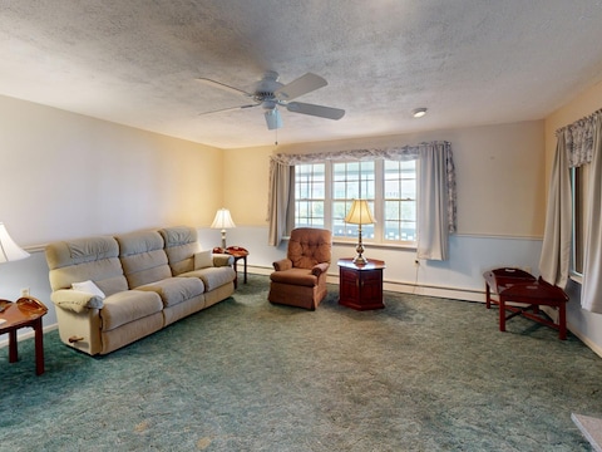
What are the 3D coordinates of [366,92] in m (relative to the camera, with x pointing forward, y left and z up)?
(2.96, -0.63, 1.29)

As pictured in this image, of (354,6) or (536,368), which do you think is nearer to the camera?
(354,6)

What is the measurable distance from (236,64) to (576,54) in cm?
251

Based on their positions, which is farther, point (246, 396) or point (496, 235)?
point (496, 235)

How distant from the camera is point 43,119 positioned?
3.22 m

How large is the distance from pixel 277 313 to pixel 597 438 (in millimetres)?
3007

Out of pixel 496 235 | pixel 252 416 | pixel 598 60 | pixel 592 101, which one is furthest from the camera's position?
pixel 496 235

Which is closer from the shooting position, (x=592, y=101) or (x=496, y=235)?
(x=592, y=101)

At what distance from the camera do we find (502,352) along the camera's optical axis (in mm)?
2886

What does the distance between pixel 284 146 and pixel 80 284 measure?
383 centimetres

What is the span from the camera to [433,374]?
8.22 feet

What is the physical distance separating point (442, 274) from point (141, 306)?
4.01m

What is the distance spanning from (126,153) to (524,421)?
4928 millimetres

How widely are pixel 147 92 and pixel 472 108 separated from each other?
3489 millimetres

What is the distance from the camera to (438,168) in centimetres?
447

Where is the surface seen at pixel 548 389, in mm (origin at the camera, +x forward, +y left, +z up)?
(2318, -1828, -1213)

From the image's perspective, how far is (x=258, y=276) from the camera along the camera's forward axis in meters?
5.65

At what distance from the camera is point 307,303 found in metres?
3.96

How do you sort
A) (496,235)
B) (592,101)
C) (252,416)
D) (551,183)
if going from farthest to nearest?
(496,235)
(551,183)
(592,101)
(252,416)

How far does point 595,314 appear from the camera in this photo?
2963 mm

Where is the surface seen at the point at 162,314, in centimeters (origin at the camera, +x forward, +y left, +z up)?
(322, 150, -95)

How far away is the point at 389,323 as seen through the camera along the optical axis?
356cm

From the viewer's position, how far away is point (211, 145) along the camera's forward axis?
5.58 metres
